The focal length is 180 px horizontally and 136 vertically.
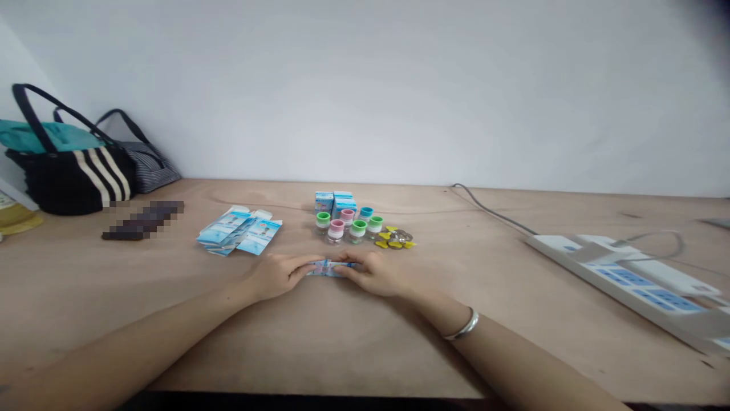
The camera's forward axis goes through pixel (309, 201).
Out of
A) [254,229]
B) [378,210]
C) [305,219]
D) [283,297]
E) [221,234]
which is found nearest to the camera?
[283,297]

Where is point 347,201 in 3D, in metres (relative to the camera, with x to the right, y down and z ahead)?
(0.088, 0.000, 0.418)

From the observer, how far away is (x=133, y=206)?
16.28 inches

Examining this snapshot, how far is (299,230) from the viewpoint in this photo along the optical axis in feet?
1.379

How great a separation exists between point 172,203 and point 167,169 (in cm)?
20.6

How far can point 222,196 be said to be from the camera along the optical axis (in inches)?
21.79

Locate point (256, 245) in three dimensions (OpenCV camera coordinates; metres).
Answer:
(-0.100, 0.109, 0.344)

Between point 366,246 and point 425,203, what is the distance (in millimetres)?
327

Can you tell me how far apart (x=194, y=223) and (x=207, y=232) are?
7.11 inches

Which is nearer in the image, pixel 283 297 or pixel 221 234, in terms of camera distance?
pixel 283 297

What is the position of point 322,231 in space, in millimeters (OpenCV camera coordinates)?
(27, 84, 393)

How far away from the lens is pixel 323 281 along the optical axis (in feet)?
0.987

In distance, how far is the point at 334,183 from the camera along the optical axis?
0.671 metres

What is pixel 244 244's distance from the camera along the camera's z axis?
13.28 inches

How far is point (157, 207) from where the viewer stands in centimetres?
45.0

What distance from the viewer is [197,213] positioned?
0.500 meters

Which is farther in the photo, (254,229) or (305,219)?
(305,219)

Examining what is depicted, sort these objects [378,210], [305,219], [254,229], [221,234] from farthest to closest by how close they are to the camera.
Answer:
[378,210] → [305,219] → [254,229] → [221,234]

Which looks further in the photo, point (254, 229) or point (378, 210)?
point (378, 210)

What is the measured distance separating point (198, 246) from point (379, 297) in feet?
1.172

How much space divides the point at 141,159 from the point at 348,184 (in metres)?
0.642

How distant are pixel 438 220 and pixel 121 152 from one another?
2.811 feet

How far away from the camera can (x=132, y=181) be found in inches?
19.99
